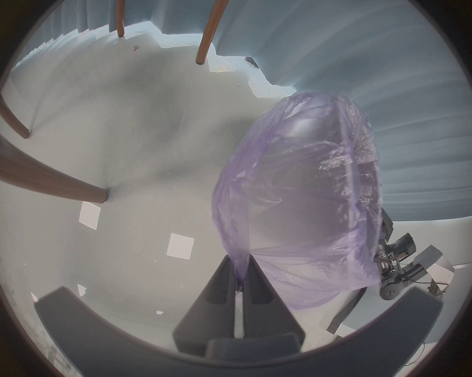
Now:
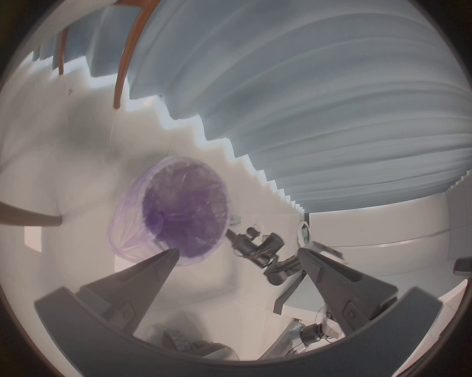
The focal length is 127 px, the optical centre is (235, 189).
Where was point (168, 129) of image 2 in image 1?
[262, 96]
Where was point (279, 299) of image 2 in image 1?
[337, 316]
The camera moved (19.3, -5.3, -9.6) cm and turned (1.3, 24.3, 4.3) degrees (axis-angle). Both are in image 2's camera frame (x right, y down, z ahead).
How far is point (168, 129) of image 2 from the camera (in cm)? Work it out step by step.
Same point in image 1: (262, 96)
Lens distortion: too large to triangulate
Depth ≈ 47.5 cm
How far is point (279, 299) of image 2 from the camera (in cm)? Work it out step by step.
Same point in image 1: (337, 316)
Lens distortion: too large to triangulate
Depth ≈ 100.1 cm
